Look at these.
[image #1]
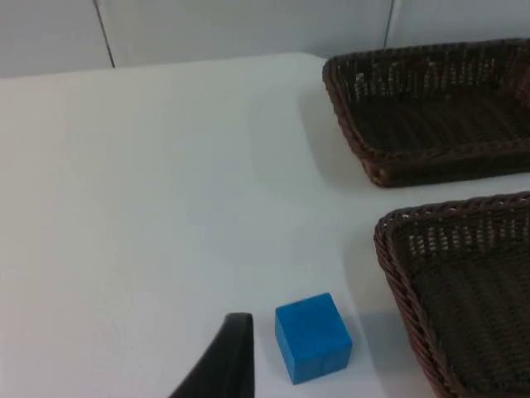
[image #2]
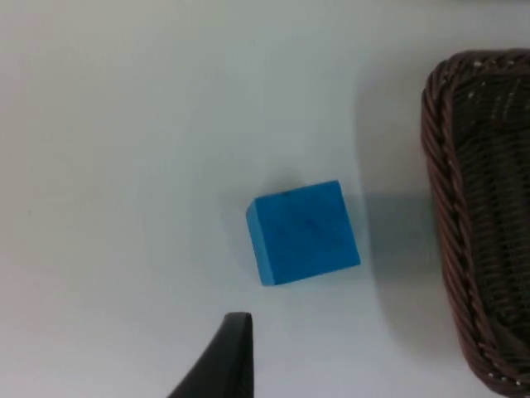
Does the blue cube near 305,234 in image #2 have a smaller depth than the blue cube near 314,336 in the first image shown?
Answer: yep
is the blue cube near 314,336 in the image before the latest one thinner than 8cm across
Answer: yep
